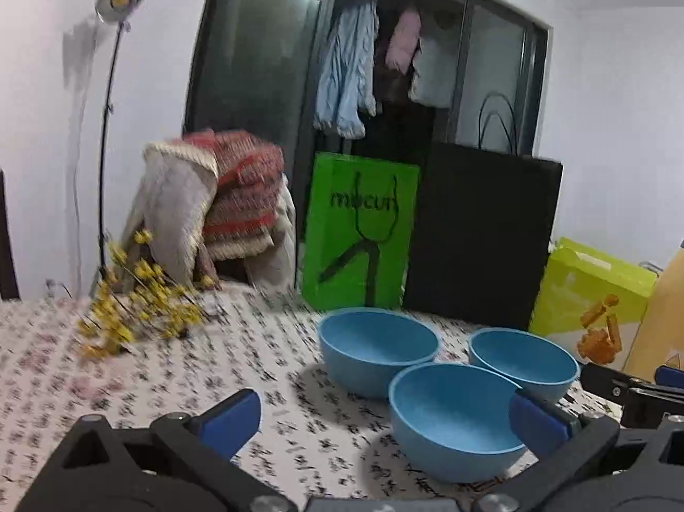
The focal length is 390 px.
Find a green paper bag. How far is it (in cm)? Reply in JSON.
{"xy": [361, 208], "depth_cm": 68.1}
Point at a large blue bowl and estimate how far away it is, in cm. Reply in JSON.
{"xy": [544, 368], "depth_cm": 53.7}
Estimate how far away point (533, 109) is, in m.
2.675
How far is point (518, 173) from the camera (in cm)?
67.5
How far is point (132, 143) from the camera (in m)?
1.467
